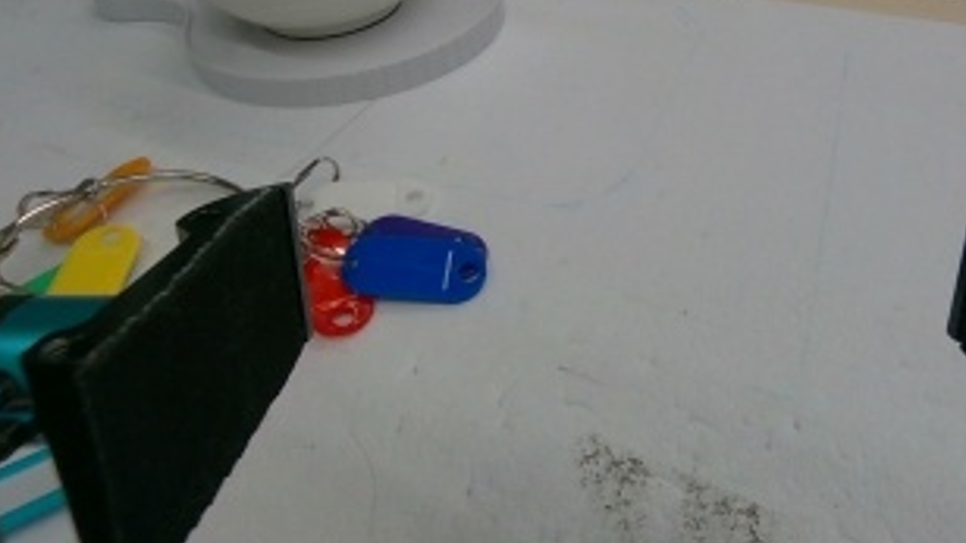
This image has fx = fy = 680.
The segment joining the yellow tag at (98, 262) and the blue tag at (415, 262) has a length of 4.3 inches.
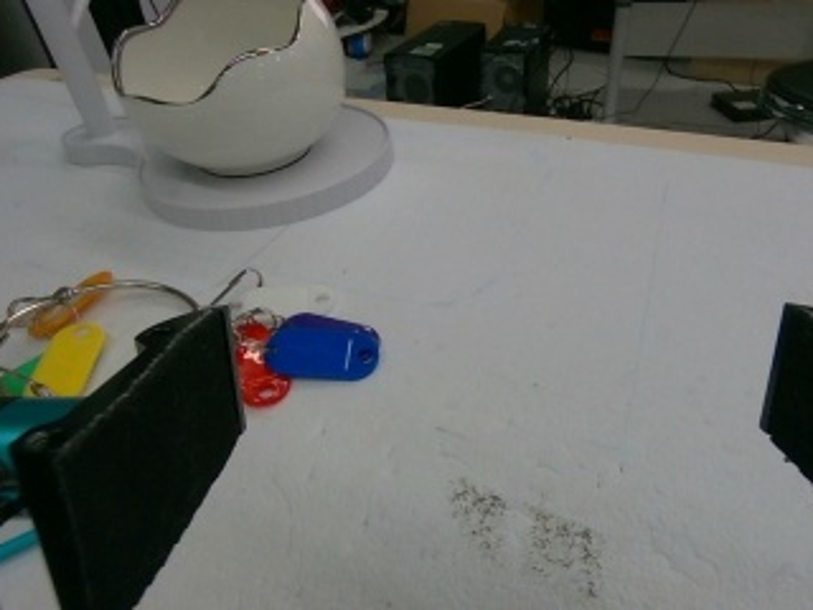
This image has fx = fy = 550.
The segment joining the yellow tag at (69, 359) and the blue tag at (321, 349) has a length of 4.3 inches.
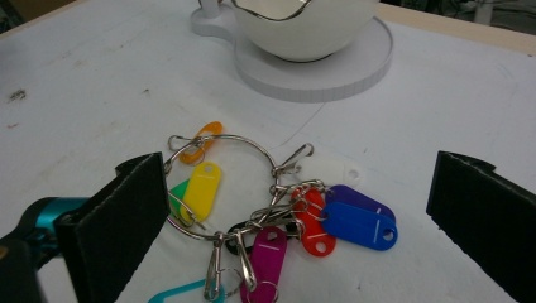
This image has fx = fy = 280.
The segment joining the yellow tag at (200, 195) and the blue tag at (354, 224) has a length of 4.2 inches.
